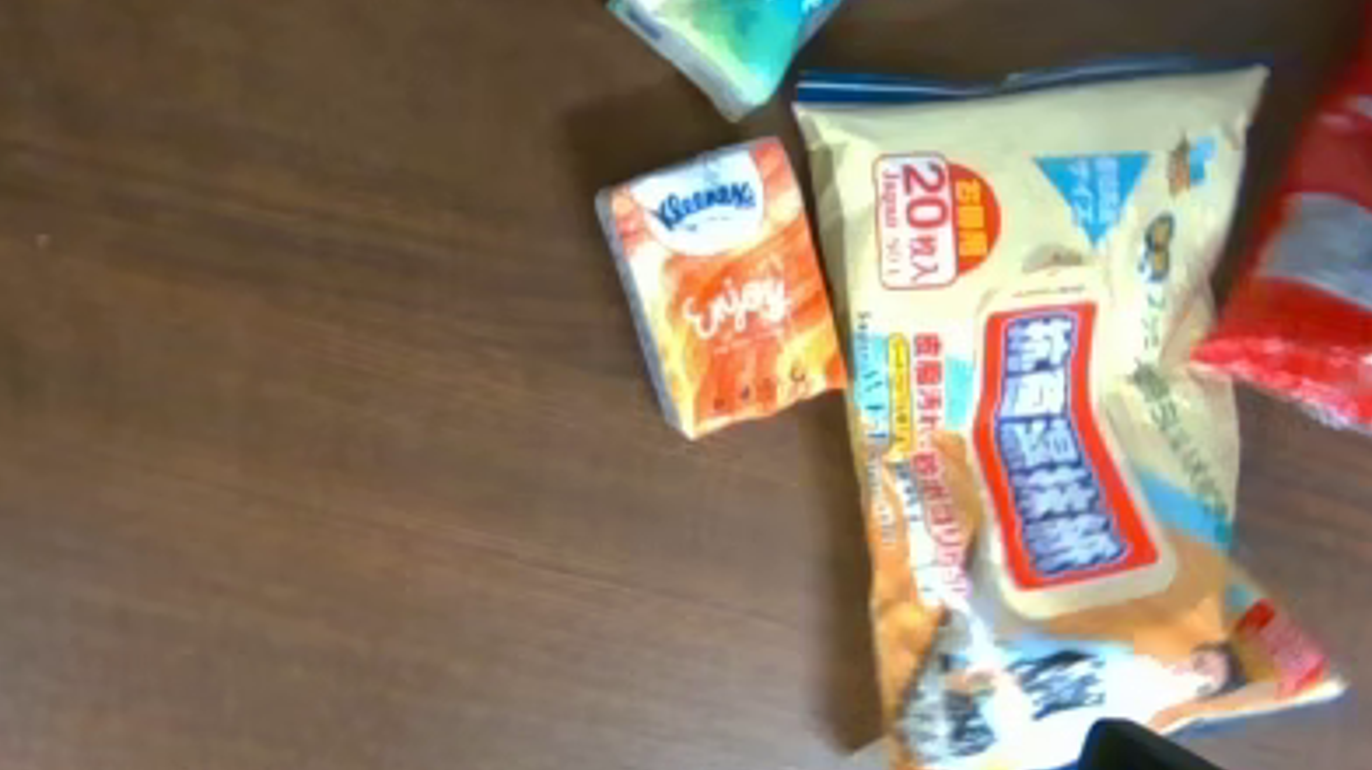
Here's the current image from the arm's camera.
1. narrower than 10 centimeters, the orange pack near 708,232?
yep
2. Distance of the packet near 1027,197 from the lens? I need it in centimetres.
31.9 centimeters
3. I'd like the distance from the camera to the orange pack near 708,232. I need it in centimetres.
31.1 centimeters
